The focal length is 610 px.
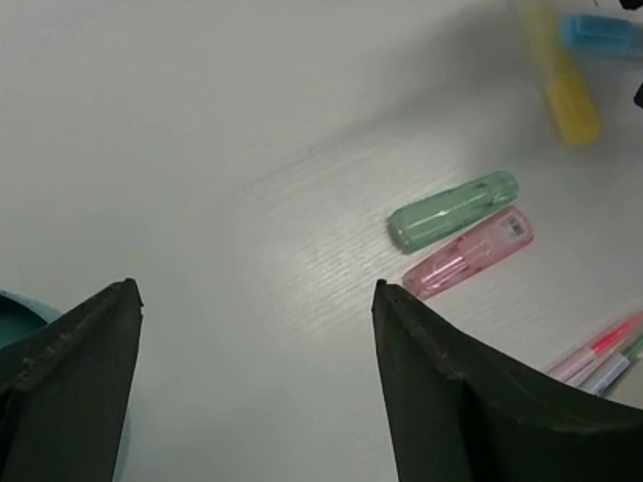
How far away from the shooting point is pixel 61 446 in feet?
0.319

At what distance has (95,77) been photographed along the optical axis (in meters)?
0.387

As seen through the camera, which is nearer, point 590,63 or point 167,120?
point 167,120

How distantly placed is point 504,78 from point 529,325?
0.539 ft

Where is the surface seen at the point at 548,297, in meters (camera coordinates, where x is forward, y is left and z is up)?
(0.389, -0.140, -0.035)

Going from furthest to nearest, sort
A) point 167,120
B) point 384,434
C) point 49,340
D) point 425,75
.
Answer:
point 425,75 → point 167,120 → point 384,434 → point 49,340

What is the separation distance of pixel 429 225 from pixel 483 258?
0.038 metres

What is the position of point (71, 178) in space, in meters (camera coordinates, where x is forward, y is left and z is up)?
(0.372, 0.157, 0.039)

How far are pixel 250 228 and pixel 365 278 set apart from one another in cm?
7.7

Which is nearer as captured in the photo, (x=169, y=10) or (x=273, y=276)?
(x=273, y=276)

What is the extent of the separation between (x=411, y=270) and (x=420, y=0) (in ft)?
0.621

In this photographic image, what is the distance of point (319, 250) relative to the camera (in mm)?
379

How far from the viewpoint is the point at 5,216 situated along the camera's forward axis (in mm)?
363

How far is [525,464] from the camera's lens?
0.205 ft

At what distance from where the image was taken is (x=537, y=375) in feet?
0.302

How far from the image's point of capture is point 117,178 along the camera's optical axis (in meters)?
0.375

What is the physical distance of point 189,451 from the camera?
348mm

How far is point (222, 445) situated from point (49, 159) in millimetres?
205

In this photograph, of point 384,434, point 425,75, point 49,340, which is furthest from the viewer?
point 425,75

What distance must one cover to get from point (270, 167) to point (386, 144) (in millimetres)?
77

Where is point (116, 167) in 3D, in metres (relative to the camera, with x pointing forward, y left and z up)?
(0.376, 0.129, 0.046)

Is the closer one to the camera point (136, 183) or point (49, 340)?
point (49, 340)

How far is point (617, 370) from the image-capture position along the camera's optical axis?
379mm
